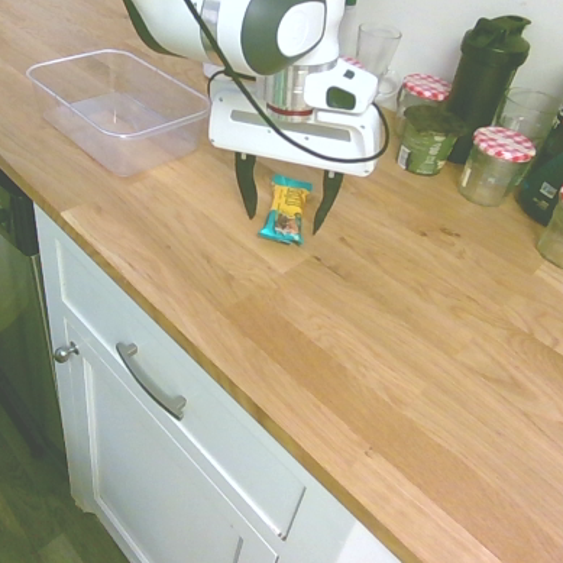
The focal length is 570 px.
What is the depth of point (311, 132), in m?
0.625
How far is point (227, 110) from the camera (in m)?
0.654
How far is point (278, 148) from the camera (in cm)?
65.1
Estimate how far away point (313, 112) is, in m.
0.610
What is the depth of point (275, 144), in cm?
65.0
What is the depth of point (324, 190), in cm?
66.3
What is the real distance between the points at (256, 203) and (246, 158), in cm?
7.0
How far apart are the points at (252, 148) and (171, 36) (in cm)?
18.3
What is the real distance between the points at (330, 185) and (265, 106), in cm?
12.0
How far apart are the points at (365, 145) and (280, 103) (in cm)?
10.1
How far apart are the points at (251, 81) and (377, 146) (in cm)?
15.7
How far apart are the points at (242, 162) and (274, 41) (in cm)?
23.0
